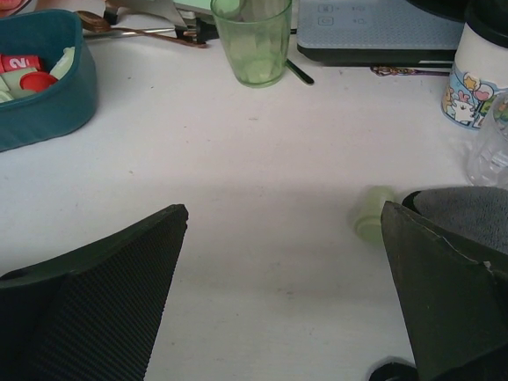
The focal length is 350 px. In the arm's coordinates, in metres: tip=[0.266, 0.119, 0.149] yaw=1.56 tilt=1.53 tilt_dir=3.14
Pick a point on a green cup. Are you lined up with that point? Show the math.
Green cup: at (250, 10)
Going straight down, the gripper lands at: (290, 308)
Offset right in the picture ~ -0.038 m
Offset up in the picture ~ 0.308 m
Picture right, in the arm's axes = (cos(yaw), sin(yaw)) = (cos(1.56), sin(1.56)) = (0.011, 1.000)
Picture up, in the arm's axes = (-sin(yaw), cos(yaw)) = (-1.000, 0.011)
Move = offset right * picture right + offset up * picture up = -0.038 * (0.011, 1.000) + 0.308 * (-1.000, 0.011) = (-0.308, -0.035) m
Goal = tip + move = (0.266, 0.119) + (-0.308, -0.035) = (-0.042, 0.084) m
Length of the move = sqrt((-0.308)**2 + (-0.035)**2) = 0.310 m
Lined up (within 0.02 m)? 0.310 >= 0.02, so no
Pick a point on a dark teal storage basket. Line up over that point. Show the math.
Dark teal storage basket: at (55, 112)
Going straight down, the gripper lands at: (290, 308)
Offset right in the picture ~ -0.228 m
Offset up in the picture ~ 0.176 m
Picture right, in the arm's axes = (cos(yaw), sin(yaw)) = (cos(1.56), sin(1.56)) = (0.011, 1.000)
Picture up, in the arm's axes = (-sin(yaw), cos(yaw)) = (-1.000, 0.011)
Move = offset right * picture right + offset up * picture up = -0.228 * (0.011, 1.000) + 0.176 * (-1.000, 0.011) = (-0.179, -0.226) m
Goal = tip + move = (0.266, 0.119) + (-0.179, -0.226) = (0.087, -0.107) m
Length of the move = sqrt((-0.179)**2 + (-0.226)**2) = 0.288 m
Lined up to begin with (within 0.02 m)? 0.288 >= 0.02, so no
